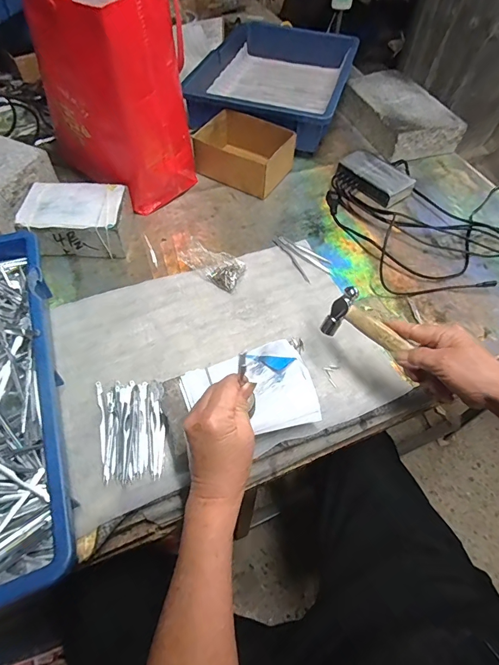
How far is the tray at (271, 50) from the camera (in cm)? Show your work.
Edge pixels: (187, 76), (337, 107)
Actual span ≈ 32.7 cm
Span in the image = sqrt((337 - 187)^2 + (107 - 76)^2) = 153 px
Focal length ≈ 390 px
Depth = focal length * actual span / span in the image = 390 * 32.7 / 153 = 83.4 cm
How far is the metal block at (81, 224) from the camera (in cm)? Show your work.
Edge pixels: (15, 215), (132, 220)
Actual span ≈ 18.3 cm
Span in the image = sqrt((132 - 15)^2 + (220 - 215)^2) = 117 px
Depth = focal length * actual span / span in the image = 390 * 18.3 / 117 = 61.0 cm
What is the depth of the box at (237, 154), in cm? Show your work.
Edge pixels: (194, 134), (291, 170)
Actual span ≈ 18.6 cm
Span in the image = sqrt((291 - 194)^2 + (170 - 134)^2) = 103 px
Depth = focal length * actual span / span in the image = 390 * 18.6 / 103 = 70.4 cm
